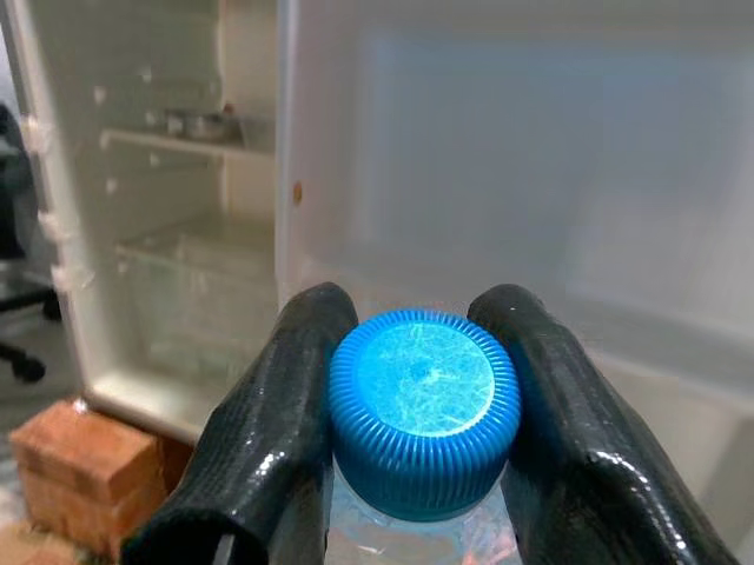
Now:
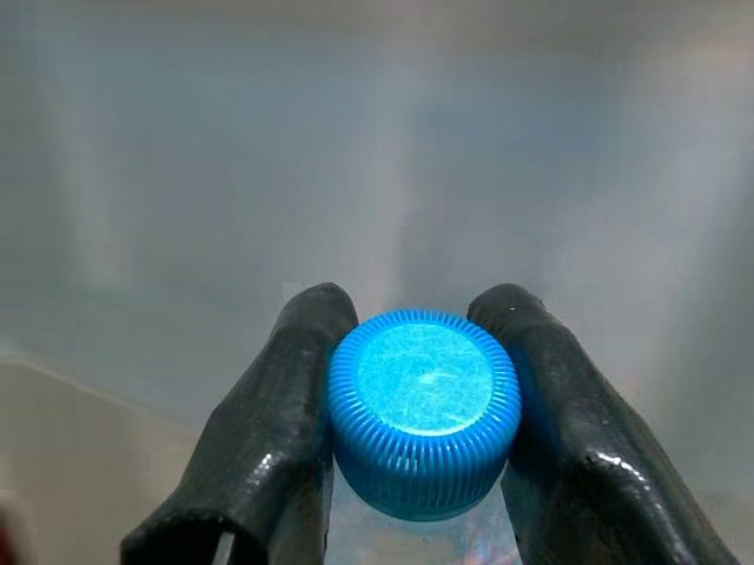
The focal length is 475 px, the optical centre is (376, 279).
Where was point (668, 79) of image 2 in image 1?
out of view
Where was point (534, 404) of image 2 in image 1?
on the gripper
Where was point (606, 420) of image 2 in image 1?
on the gripper
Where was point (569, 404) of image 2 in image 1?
on the gripper
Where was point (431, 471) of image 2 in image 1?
on the gripper
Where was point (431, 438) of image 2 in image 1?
moved
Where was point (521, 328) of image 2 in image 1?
on the gripper
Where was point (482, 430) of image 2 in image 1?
on the gripper
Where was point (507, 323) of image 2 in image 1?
on the gripper
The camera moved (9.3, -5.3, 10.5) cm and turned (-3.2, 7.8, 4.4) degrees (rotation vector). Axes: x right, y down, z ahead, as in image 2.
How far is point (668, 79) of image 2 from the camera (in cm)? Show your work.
Match in image 1: out of view, so can't triangulate
Depth by eye ≈ 13.6 cm
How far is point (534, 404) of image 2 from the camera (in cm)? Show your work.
Match in image 1: it moves with the camera, so can't triangulate
Depth by eye ≈ 6.7 cm
